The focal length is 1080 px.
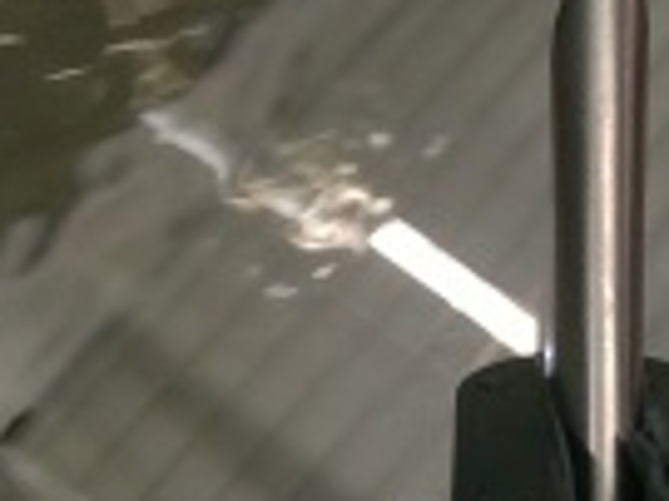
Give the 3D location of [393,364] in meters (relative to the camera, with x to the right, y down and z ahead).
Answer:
(0.011, 0.021, 0.193)

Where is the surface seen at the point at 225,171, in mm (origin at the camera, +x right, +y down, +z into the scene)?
(-20, -15, 213)

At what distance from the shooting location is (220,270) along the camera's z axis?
20.5 centimetres

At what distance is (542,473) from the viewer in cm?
8.4

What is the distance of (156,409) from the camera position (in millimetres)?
196

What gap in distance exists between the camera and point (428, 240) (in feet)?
0.662

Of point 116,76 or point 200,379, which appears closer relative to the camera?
point 200,379

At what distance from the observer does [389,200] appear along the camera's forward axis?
206 millimetres

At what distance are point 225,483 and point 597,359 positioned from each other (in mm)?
109

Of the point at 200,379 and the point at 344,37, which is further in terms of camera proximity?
the point at 344,37

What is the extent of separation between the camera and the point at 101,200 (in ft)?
0.701

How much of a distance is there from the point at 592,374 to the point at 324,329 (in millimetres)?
107

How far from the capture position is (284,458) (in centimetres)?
18.9

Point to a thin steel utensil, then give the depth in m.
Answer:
[597, 86], 0.095 m

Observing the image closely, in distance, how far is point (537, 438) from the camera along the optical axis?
0.297 feet

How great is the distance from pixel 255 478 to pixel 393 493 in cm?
2.4

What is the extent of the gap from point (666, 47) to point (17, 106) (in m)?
0.128
